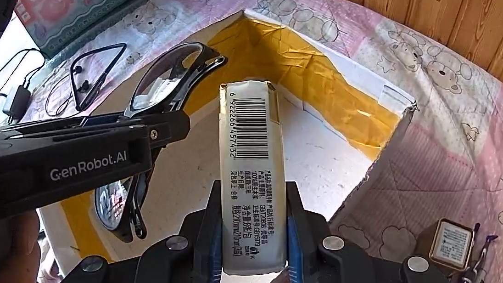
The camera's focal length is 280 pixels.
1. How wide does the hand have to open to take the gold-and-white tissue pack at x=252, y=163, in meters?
I'd put it at 0.023 meters.
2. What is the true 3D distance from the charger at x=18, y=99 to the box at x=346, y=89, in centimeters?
approx 59.4 centimeters
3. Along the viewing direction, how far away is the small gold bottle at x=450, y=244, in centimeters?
19.6 centimeters or so.
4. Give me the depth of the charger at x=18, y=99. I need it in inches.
16.8 inches from the camera.
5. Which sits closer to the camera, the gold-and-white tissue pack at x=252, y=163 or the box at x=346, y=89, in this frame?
That would be the gold-and-white tissue pack.
